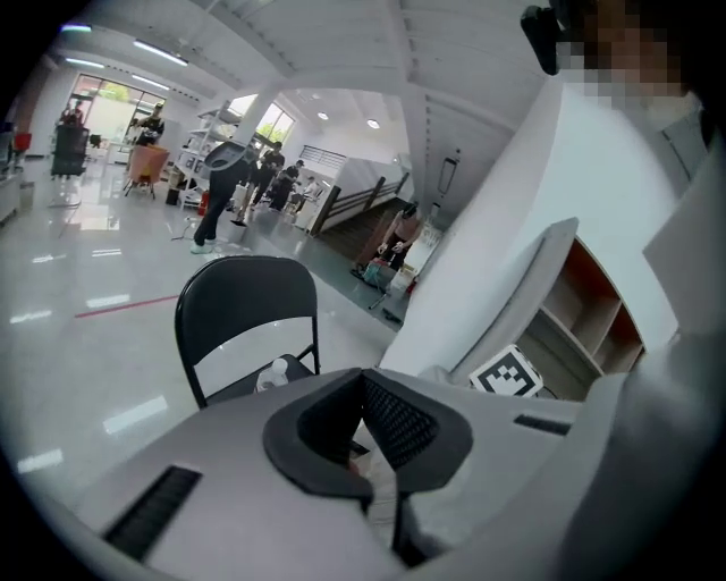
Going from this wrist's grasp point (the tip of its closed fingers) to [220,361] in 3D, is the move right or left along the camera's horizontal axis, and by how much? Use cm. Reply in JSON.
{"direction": "left", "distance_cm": 86.5}

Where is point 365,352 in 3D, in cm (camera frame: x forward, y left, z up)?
(159.8, -5.5, -63.4)

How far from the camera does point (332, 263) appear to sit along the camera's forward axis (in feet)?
8.88

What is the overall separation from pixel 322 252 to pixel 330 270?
2.705ft

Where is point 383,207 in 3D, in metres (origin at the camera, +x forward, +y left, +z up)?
(5.534, -0.822, 2.773)

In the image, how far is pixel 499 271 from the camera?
0.45 metres

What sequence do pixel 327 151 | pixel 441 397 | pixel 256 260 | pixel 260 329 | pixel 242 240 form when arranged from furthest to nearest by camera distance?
pixel 327 151
pixel 242 240
pixel 260 329
pixel 256 260
pixel 441 397

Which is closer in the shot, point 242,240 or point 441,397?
point 441,397

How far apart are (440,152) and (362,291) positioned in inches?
107.48

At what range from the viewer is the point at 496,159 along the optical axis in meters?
1.76

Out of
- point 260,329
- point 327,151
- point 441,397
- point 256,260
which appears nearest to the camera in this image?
point 441,397

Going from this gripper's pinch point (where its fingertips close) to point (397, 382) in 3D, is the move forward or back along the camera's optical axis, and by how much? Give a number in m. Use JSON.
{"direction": "back", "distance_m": 0.029}

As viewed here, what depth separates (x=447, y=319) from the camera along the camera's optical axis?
0.64 meters

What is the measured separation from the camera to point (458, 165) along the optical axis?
2364 millimetres

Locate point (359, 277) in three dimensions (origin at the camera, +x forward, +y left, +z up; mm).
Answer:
(2811, 19, 165)

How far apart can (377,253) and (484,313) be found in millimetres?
2929

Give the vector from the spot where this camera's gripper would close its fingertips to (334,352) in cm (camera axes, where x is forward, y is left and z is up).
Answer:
(130.2, 23.3, -51.0)

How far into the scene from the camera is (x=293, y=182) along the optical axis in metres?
3.74

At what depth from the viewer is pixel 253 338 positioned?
1121 mm

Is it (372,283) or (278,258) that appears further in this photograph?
(372,283)

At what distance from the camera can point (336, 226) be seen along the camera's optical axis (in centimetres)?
444.1

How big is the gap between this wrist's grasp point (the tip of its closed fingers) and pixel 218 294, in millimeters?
341

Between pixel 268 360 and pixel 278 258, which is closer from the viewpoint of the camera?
pixel 278 258

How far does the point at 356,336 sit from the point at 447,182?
3.41m

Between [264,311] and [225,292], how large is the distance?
0.414 feet

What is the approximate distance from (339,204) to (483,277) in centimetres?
422.1

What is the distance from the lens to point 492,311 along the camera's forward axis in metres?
0.46
